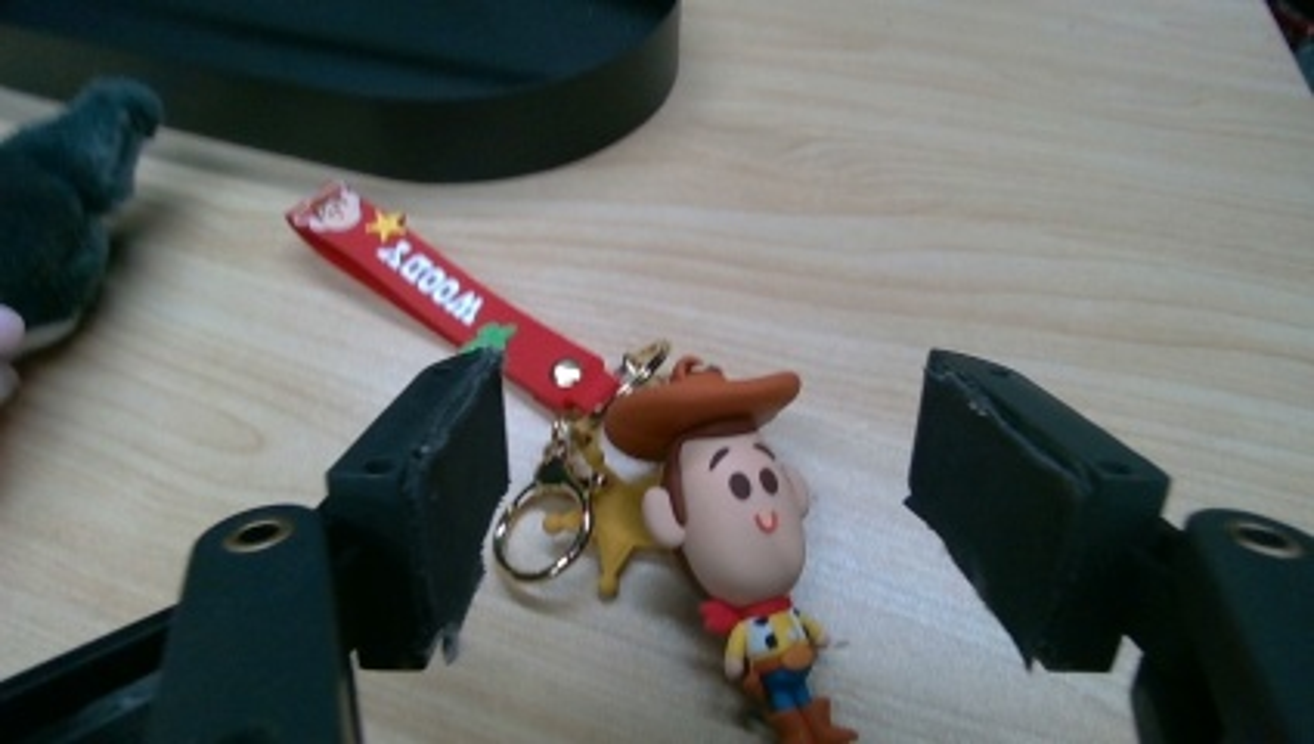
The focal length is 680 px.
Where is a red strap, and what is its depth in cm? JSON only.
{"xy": [357, 234], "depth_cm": 17.7}
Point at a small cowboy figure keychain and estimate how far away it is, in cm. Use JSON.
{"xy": [726, 503], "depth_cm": 12.1}
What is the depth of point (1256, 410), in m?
0.163
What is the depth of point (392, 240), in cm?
17.7
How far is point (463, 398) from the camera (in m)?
0.084
